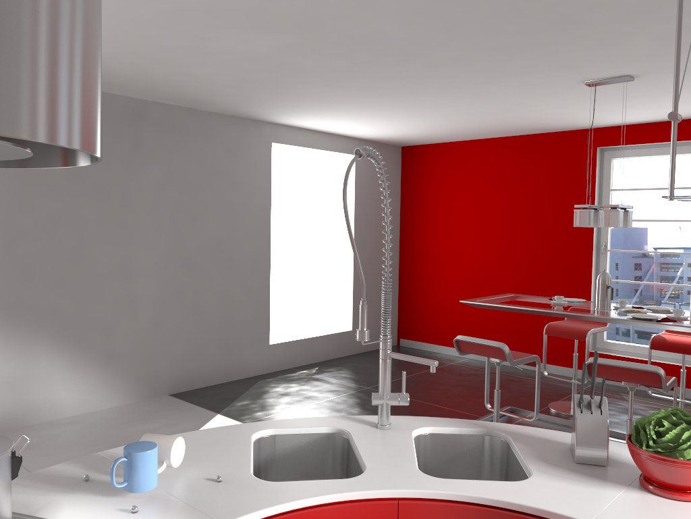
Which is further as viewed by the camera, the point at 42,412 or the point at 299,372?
the point at 299,372

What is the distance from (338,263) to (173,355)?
2565 millimetres

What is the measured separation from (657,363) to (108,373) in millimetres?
5059

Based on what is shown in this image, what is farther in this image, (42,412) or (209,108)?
(209,108)

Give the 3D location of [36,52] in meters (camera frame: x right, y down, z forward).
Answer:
(-0.40, -0.26, 0.77)

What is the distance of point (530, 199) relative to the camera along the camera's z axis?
6.61m

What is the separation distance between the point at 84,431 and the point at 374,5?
3.60 m

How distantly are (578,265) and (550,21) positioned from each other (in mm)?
3761

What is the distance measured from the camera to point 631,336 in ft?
19.9

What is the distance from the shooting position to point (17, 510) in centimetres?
138

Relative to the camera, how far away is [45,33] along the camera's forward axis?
2.56 feet

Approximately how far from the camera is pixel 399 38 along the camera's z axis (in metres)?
3.33

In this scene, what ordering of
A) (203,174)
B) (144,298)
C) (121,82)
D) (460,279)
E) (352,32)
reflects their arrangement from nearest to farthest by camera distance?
(352,32)
(121,82)
(144,298)
(203,174)
(460,279)

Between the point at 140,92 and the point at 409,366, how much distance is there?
394 cm

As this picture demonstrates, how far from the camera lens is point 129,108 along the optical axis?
5.01 metres

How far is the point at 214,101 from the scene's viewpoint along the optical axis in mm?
5120

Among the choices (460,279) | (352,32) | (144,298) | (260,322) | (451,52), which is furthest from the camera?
(460,279)

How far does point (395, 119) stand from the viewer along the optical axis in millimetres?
5831

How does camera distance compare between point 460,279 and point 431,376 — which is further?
point 460,279

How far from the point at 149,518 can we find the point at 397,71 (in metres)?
3.36

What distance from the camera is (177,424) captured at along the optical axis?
4.64 metres

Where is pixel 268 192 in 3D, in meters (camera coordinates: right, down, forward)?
(-0.80, -0.69, 6.16)

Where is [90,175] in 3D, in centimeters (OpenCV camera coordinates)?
(-204, -67, 480)
